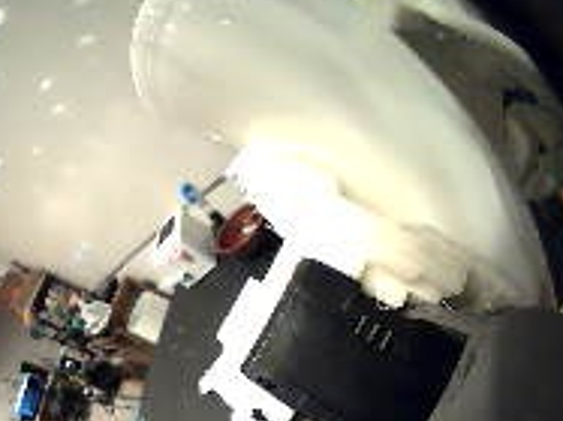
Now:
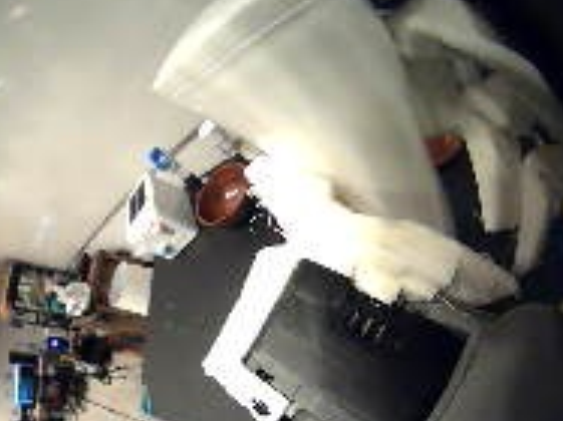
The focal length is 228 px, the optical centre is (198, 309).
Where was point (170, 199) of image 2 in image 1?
[194, 231]
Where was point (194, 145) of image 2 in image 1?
[222, 190]
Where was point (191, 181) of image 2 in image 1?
[215, 218]
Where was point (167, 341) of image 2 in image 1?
[171, 362]
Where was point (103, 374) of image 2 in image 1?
[108, 401]
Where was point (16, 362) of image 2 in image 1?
[26, 372]
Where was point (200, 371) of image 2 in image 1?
[198, 392]
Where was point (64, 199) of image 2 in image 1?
[104, 223]
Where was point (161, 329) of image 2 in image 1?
[167, 350]
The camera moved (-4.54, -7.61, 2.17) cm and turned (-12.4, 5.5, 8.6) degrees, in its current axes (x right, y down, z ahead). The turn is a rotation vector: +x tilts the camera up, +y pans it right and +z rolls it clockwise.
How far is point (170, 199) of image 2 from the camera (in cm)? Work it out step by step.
Match in image 1: (194, 231)
Lens distortion: too large to triangulate
Depth ≈ 70.8 cm
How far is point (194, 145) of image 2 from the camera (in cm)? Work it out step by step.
Match in image 1: (222, 190)
Lens distortion: too large to triangulate
Depth ≈ 69.6 cm
